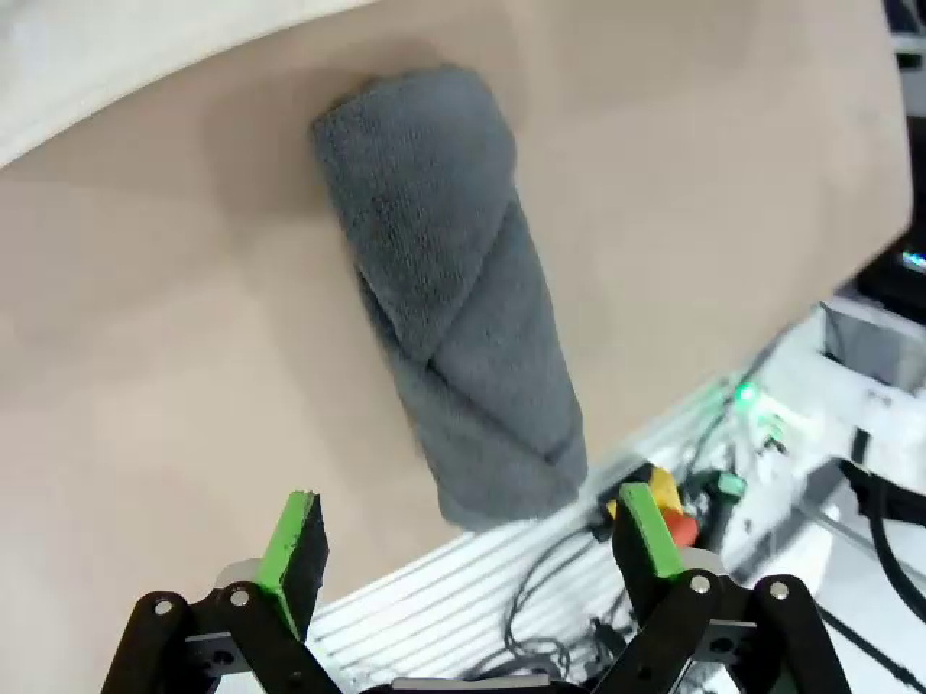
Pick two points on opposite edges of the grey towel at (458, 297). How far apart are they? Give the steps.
True size ≈ 7.6 cm
Edge pixels: (372, 325), (543, 271)
Apparent size = √((543 − 372)² + (325 − 271)²) = 179 px
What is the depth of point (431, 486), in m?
0.303
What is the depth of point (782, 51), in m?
0.315
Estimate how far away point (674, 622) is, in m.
0.083
